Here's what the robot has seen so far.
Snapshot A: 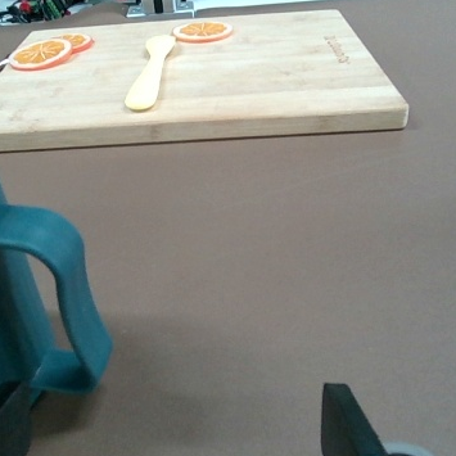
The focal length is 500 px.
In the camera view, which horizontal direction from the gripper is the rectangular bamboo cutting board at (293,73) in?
right
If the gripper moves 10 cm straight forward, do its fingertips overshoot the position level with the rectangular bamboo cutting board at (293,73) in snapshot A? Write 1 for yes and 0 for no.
0
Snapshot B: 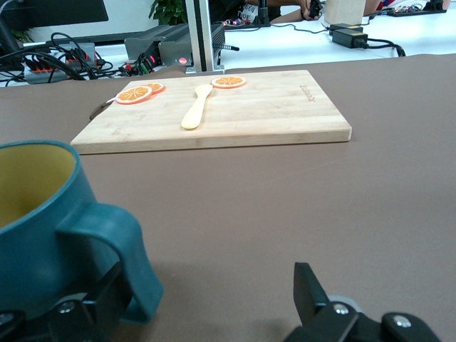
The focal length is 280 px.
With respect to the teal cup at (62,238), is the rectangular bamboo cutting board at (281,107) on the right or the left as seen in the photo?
right
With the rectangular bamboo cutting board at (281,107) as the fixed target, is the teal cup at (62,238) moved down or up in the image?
up
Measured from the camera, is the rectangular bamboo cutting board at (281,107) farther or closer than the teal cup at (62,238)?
farther
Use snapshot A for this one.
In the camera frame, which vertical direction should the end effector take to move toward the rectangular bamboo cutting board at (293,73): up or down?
up
